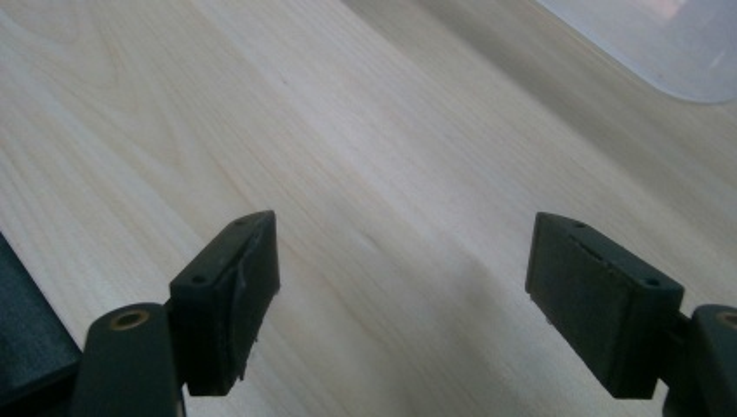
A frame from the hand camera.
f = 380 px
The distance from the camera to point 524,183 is 13.6 centimetres.
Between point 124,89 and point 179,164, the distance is 4.2 centimetres.
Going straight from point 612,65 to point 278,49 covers 13.4 centimetres.
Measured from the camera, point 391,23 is 15.7 centimetres away.
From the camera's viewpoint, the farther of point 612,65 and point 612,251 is point 612,65.
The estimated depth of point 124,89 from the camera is 15.0 centimetres.
